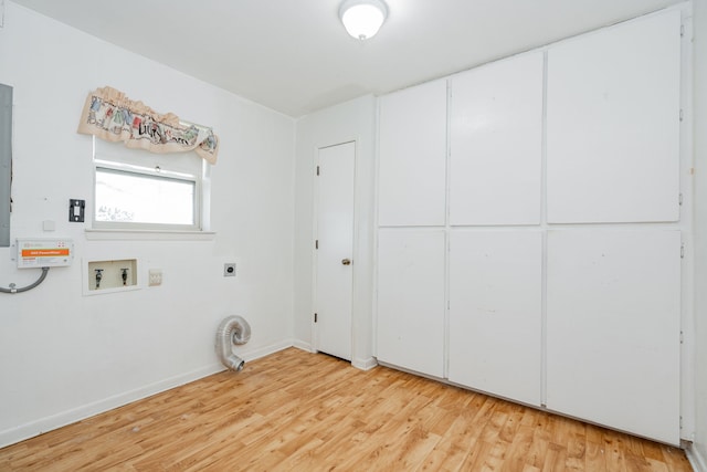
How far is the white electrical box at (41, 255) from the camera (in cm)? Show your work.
Edge pixels: (16, 253), (73, 253)
Actual size ≈ 36.0 cm
Size in the image = 73 - 16 = 57 px
Focal length ≈ 310 px
Distance = focal length * actual size / size in the image = 310 * 36.0 / 57 = 195.8 cm
